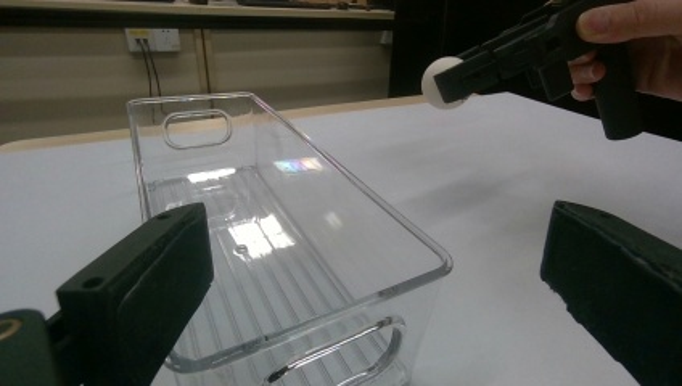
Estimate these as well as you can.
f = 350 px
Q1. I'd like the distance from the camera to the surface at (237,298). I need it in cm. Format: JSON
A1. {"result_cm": 20.1}

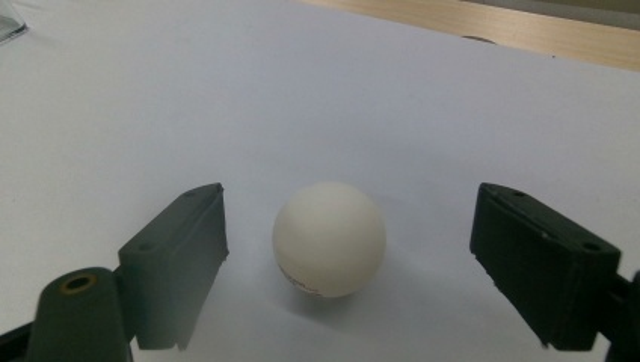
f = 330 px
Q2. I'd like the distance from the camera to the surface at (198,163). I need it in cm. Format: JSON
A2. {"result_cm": 16.9}

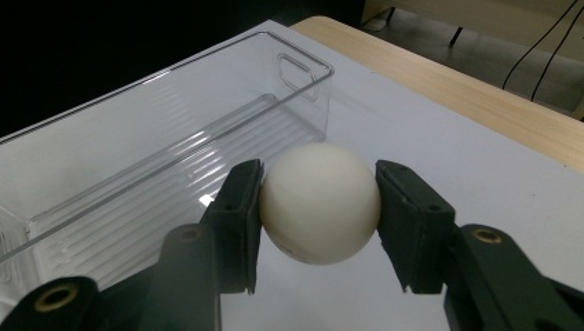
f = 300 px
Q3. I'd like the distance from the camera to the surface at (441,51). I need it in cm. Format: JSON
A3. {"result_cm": 165.2}

